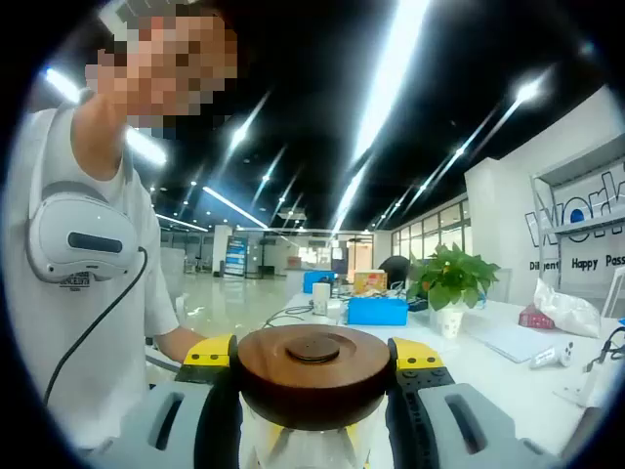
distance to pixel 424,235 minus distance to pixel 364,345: 17.9 feet
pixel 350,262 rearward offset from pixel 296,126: 10.5 feet
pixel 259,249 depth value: 19.2 feet
